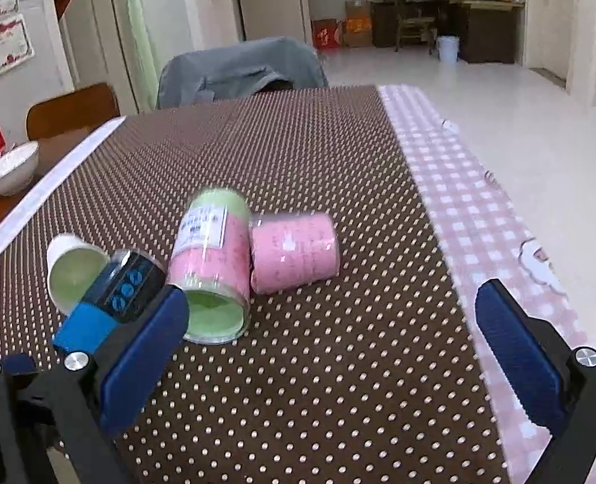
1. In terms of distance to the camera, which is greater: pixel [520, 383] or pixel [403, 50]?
pixel [403, 50]
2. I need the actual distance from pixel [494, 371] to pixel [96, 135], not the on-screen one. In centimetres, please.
86.1 cm
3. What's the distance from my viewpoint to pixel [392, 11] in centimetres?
362.4 cm
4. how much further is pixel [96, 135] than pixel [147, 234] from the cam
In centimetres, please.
32.1 cm
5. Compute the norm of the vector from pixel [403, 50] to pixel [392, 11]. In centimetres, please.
53.6 cm
